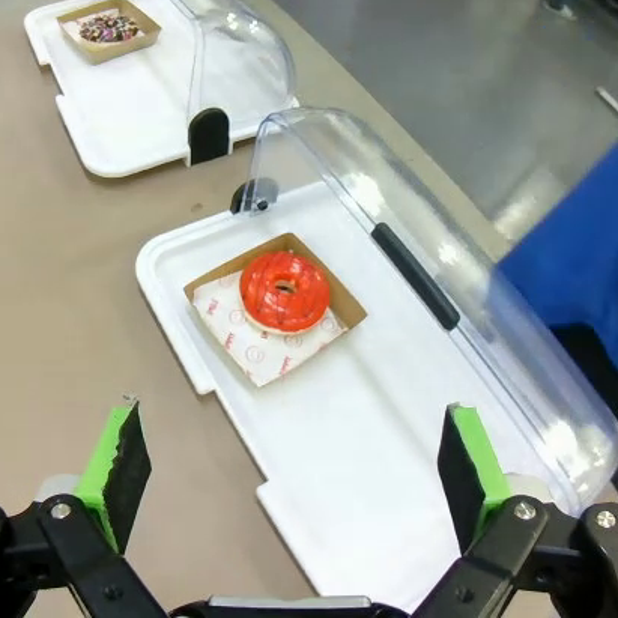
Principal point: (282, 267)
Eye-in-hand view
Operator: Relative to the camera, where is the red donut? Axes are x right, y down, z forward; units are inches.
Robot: 0.2, 1.1, 21.2
